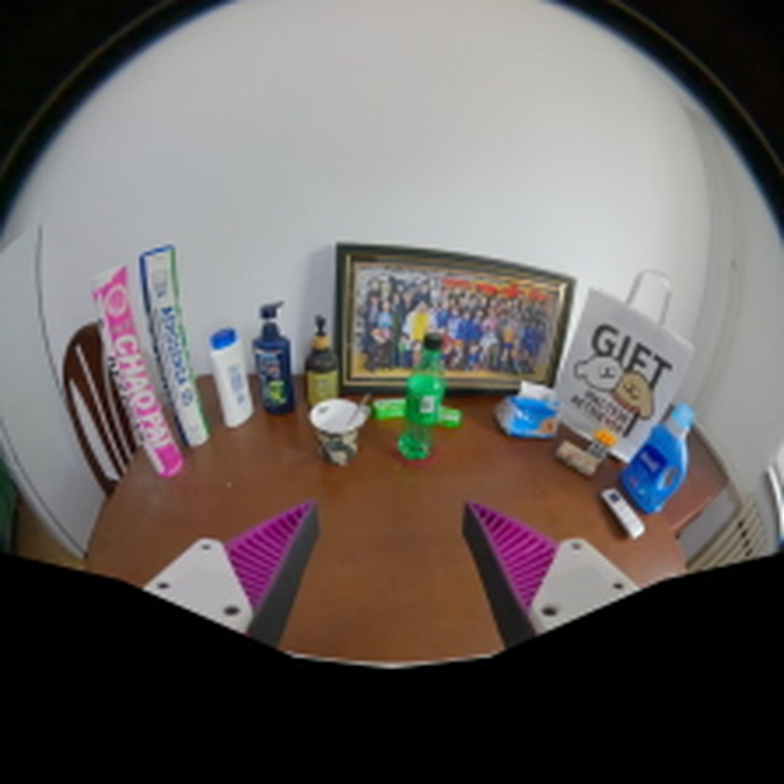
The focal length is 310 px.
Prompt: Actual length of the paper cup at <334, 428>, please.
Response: 11.7 centimetres

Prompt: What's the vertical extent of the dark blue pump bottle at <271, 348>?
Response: 18.2 centimetres

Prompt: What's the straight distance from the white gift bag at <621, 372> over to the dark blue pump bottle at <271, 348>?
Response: 77.5 centimetres

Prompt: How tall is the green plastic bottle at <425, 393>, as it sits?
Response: 23.9 centimetres

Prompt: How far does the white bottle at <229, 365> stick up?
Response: 20.3 centimetres

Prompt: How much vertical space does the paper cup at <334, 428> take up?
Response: 9.4 centimetres

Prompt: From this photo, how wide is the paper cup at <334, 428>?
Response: 7.1 centimetres

